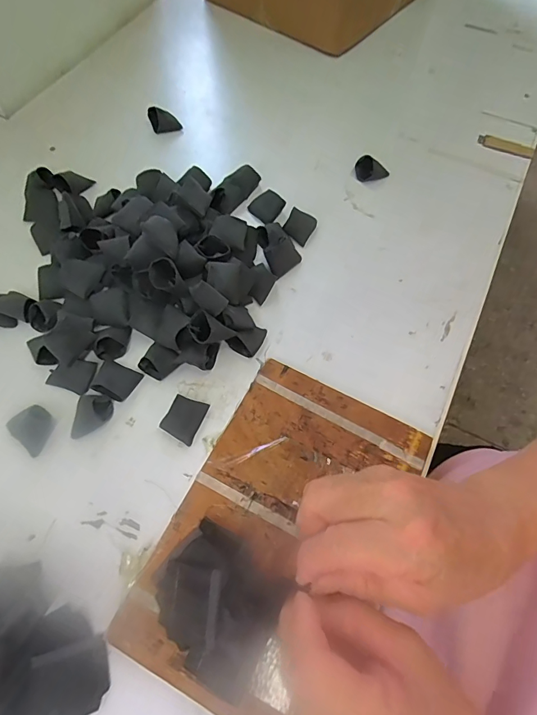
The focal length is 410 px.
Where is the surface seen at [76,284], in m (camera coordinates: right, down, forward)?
(-0.202, -0.077, 0.433)

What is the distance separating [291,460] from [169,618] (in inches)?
6.19

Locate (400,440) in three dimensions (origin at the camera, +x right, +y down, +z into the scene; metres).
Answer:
(0.125, 0.079, 0.388)

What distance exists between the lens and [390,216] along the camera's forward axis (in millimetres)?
527

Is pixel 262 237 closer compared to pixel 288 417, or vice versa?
pixel 288 417

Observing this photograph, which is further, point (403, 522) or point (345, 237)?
point (345, 237)

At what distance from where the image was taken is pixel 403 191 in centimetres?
54.4

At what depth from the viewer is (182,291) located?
423 mm

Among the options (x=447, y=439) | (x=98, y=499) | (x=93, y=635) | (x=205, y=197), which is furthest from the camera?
(x=447, y=439)

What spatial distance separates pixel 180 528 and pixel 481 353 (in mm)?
1214

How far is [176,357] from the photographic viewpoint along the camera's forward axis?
0.41 metres

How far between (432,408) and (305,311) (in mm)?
168

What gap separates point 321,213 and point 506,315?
43.69 inches

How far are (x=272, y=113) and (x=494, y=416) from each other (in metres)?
1.04

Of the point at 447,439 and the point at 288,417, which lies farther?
the point at 447,439

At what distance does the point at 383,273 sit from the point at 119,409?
332 millimetres

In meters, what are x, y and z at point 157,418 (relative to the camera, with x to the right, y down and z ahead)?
(-0.110, 0.061, 0.406)

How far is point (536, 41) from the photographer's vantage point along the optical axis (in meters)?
0.68

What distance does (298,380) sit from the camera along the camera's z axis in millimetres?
412

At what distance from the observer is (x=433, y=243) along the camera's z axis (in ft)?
1.69

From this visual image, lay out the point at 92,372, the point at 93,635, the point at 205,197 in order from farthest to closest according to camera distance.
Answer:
the point at 205,197
the point at 92,372
the point at 93,635

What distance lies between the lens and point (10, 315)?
0.43 m

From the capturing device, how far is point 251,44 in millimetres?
694
